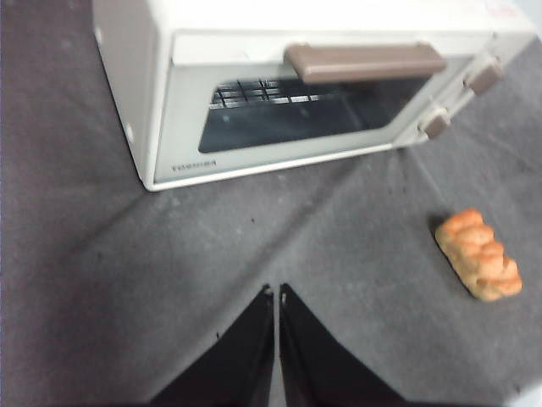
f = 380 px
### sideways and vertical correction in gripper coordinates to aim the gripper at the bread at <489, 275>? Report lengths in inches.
9 in to the right / 6 in down

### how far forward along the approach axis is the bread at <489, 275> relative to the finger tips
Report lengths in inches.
10 in

